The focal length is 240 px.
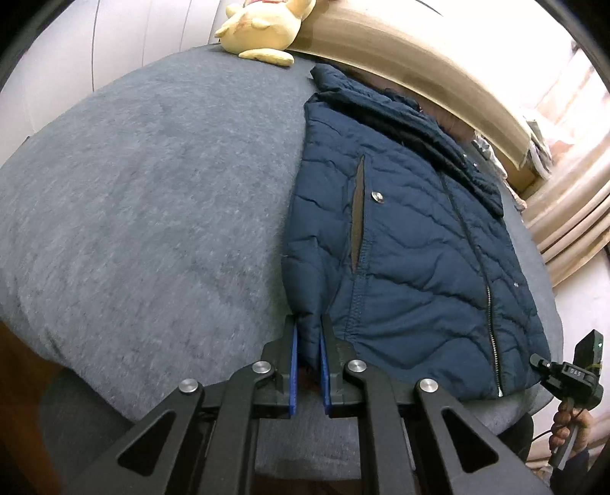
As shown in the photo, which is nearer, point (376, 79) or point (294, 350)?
point (294, 350)

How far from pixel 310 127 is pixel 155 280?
0.232 metres

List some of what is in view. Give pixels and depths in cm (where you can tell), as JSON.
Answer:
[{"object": "grey bed", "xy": [145, 198], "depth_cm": 13.3}, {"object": "yellow plush toy", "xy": [263, 30]}, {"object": "navy quilted jacket", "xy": [403, 243], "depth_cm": 19.7}, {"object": "wooden headboard", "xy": [419, 68]}]

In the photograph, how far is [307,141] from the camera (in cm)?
23.0

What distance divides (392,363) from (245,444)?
0.387ft

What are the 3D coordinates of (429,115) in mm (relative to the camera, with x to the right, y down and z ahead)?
(450, -526, 630)

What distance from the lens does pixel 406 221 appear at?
22.2 cm

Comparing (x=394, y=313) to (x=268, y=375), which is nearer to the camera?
(x=268, y=375)

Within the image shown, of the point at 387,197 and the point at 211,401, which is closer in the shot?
the point at 211,401

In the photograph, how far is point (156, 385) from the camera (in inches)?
3.50

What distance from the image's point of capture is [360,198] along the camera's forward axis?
219 mm

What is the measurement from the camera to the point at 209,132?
0.635 feet

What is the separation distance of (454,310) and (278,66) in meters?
0.534

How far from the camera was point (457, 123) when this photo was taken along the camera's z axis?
62.1 centimetres

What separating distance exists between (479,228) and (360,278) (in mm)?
299

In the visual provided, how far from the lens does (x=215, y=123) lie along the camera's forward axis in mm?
205

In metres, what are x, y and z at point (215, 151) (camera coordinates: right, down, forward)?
(-0.078, -0.097, 0.179)

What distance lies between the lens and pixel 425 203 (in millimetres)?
262
